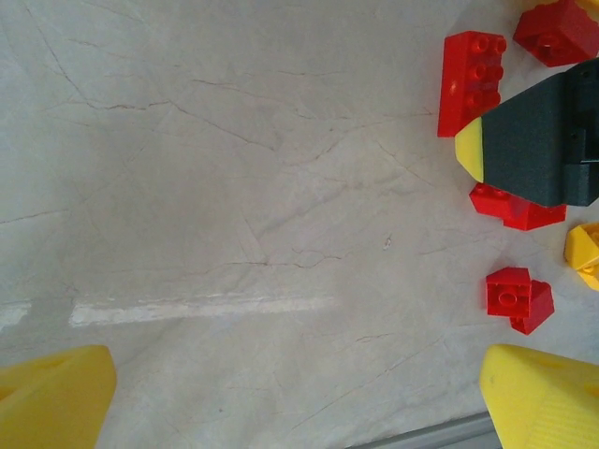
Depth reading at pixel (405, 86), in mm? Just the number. 234
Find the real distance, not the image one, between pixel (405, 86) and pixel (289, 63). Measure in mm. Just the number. 81
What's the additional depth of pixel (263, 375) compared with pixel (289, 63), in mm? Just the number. 37
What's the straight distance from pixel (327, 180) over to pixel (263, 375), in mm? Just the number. 132
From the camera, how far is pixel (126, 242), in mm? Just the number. 187
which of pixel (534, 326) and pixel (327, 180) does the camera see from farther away pixel (534, 326)
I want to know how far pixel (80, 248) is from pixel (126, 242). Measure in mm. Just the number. 21
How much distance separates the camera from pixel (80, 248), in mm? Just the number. 179
